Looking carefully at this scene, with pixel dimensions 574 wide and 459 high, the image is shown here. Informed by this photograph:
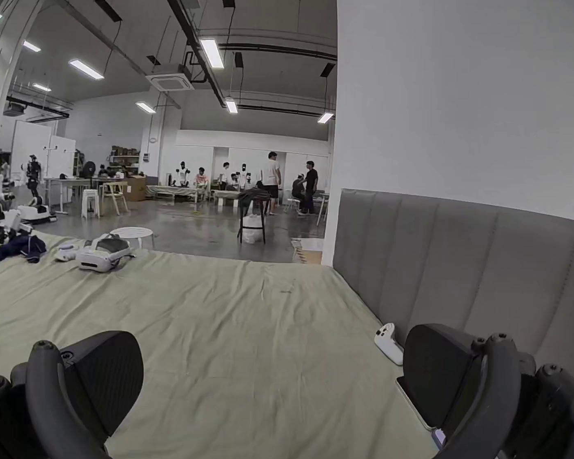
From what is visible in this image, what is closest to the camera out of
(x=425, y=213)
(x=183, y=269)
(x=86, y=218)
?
(x=425, y=213)

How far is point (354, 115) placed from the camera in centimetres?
110.8

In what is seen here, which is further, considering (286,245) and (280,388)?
(286,245)

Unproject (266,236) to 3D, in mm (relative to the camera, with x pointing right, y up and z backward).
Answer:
(-332, -109, -3817)

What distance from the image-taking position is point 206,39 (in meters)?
3.036

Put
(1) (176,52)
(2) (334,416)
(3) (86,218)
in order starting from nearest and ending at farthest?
(2) (334,416), (3) (86,218), (1) (176,52)

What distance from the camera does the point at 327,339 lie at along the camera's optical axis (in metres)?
0.545

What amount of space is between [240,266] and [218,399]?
0.694 m

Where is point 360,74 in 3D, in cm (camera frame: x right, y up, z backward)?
(39.9, 80.5, -100.2)

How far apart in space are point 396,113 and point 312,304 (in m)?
0.710

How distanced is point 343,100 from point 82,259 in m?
1.587

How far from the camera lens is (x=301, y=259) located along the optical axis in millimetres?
2687

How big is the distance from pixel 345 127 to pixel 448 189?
938mm

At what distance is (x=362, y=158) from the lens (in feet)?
3.283

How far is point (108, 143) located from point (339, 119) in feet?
26.703

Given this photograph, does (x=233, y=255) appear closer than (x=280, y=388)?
No

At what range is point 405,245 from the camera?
0.552 m

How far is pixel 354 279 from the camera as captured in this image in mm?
848

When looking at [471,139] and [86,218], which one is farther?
[86,218]

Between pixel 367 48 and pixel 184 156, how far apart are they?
22.968 feet

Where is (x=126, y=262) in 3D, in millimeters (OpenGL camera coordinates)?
(-669, -147, -816)

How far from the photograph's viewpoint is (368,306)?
0.727 metres

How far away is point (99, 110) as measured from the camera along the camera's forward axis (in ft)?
18.878
